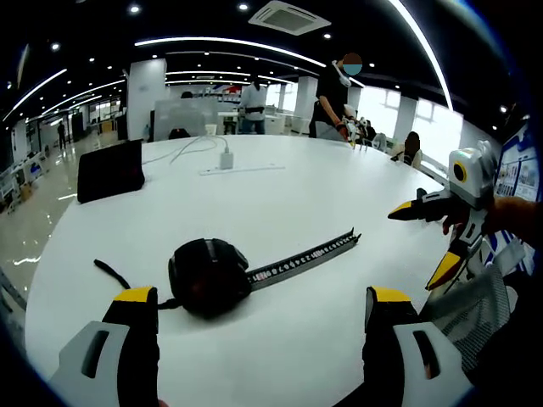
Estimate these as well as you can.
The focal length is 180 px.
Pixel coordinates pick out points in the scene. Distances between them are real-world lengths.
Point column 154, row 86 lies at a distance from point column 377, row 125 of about 717.3 cm.
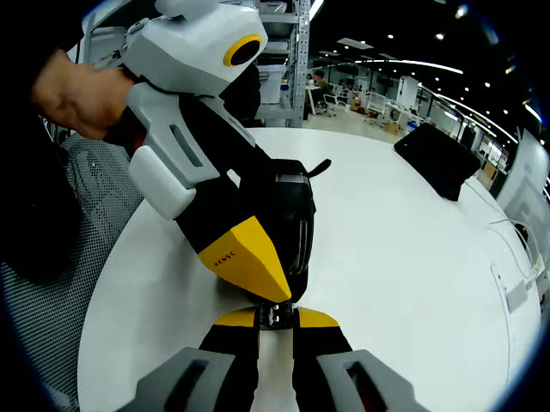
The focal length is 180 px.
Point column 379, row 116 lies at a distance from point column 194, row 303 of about 474.8 cm.
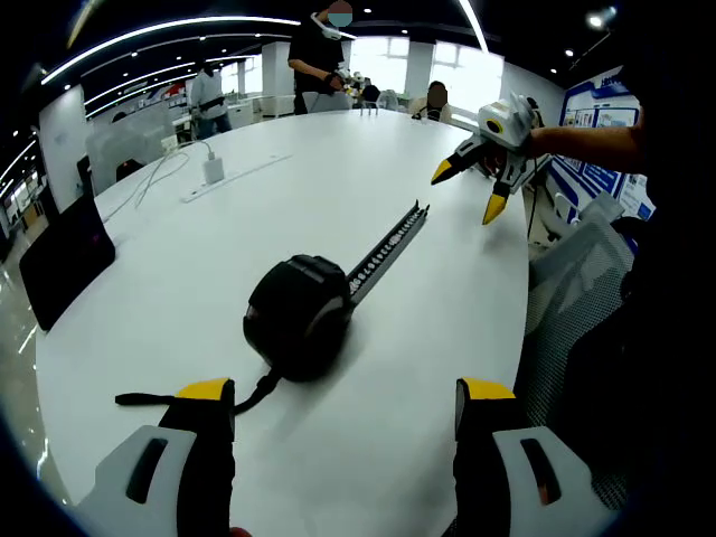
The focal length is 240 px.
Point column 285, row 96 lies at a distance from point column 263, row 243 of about 577.1 cm.
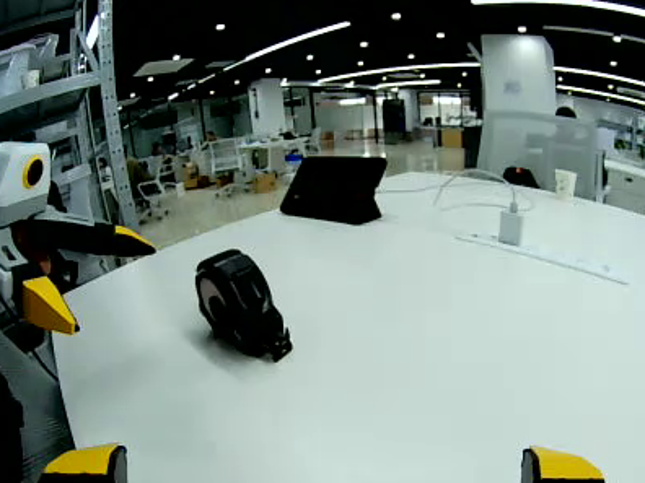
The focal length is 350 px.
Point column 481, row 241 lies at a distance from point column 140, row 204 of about 420.7 cm.
